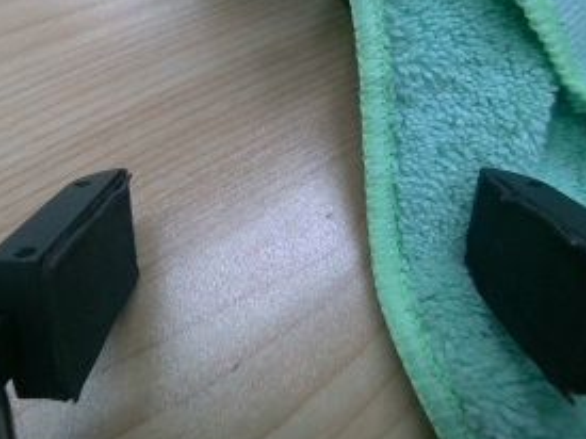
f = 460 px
<question>Which is further into the scene, the point at x=207, y=1 or the point at x=401, y=131?</question>
<answer>point at x=207, y=1</answer>
<question>how far between the point at x=28, y=114 and the cloth seen at x=480, y=109
Measure in cm. No need to be exact. Just the number.</question>
<answer>11</answer>
<question>depth from camera for the cloth seen at x=480, y=109
Measure in cm. No need to be exact. Just the number.</question>
<answer>10</answer>
<question>How far is it from the point at x=401, y=131 over to the point at x=207, y=1 (cm)? No need to be exact. Just the number.</question>
<answer>8</answer>
<question>What is the distance between the camera and the point at x=124, y=43 (cm)? No need to be exact. Just the number.</question>
<answer>13</answer>
